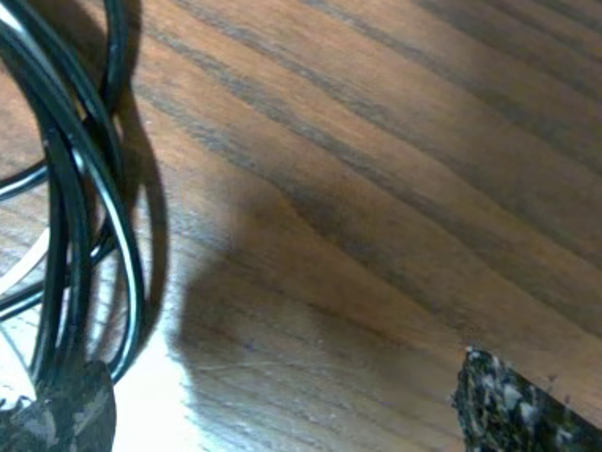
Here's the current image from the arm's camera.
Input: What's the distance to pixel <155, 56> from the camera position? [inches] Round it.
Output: ~5 in.
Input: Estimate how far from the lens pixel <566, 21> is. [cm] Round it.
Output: ~12 cm.
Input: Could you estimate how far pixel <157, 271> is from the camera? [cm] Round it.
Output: ~12 cm.
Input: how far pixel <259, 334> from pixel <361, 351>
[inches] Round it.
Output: ~1 in.
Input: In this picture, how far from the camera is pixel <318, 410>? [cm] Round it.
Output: ~12 cm.
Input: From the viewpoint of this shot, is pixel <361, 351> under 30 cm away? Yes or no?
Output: Yes.
